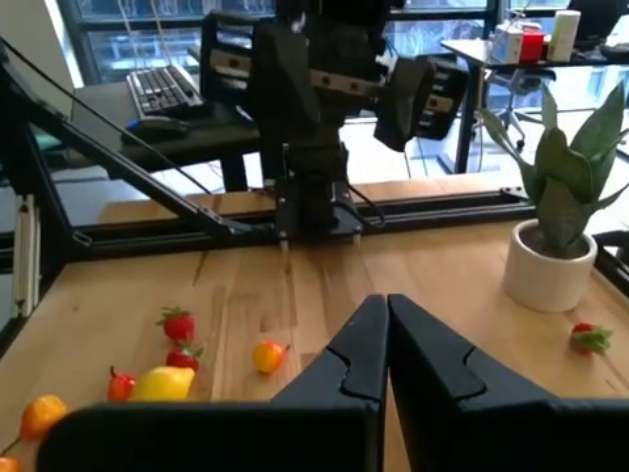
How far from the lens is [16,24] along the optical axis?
9.352 ft

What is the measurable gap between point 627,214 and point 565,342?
2.38 m

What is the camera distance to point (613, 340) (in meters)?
0.43

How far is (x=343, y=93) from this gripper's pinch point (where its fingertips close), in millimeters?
220

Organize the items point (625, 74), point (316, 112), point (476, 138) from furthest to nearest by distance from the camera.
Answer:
point (625, 74) → point (476, 138) → point (316, 112)

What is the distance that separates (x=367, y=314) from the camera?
0.09 meters

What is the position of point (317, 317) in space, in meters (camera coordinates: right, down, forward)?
(0.005, 0.096, 0.497)

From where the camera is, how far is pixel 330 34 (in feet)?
0.94

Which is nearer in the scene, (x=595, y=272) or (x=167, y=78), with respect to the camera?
(x=595, y=272)

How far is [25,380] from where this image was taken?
17.60 inches

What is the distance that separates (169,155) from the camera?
814mm

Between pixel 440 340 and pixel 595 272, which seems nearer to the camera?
pixel 440 340

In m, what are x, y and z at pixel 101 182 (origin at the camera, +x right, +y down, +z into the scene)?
(-1.343, -0.338, 2.802)

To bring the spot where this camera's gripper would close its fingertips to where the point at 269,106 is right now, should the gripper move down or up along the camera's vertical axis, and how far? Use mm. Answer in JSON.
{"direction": "up", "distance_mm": 99}

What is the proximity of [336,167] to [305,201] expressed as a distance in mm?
71

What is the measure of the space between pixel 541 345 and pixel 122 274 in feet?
1.74

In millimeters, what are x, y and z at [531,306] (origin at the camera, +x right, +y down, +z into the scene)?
(258, 83, 482)

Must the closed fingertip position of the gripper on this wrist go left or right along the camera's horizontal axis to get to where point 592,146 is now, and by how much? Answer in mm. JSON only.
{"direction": "right", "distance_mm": 279}

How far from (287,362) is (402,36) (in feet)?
11.55

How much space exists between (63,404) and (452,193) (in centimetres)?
60.0

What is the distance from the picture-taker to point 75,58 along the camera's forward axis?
10.490 feet

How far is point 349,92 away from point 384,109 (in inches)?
1.24

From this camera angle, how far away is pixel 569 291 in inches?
18.14

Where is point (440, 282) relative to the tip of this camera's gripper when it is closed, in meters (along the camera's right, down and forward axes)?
(0.144, 0.042, 0.428)

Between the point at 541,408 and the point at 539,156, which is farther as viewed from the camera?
the point at 539,156

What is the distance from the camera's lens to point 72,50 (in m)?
3.16

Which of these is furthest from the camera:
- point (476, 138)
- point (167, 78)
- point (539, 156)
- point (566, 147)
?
point (476, 138)
